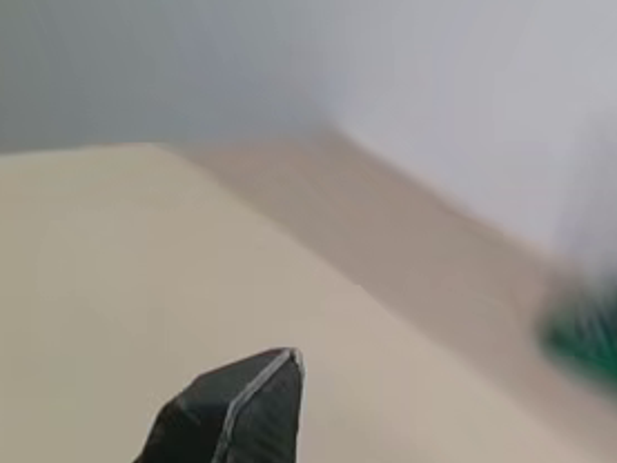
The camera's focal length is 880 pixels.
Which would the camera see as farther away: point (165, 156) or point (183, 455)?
point (165, 156)
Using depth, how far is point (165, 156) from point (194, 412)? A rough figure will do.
about 30 inches
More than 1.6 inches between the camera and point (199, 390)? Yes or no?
yes
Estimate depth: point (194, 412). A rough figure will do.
about 3 inches
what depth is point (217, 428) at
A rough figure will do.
about 3 inches
